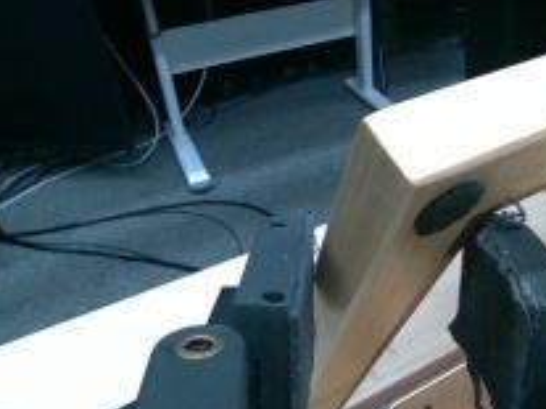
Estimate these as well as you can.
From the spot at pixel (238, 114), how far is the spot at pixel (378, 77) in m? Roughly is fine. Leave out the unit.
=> 0.6
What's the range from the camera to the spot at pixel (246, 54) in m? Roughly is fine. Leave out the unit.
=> 2.1
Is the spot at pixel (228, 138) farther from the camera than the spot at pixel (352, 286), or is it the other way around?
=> spot at pixel (228, 138)
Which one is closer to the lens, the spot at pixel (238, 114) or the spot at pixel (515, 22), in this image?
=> spot at pixel (515, 22)
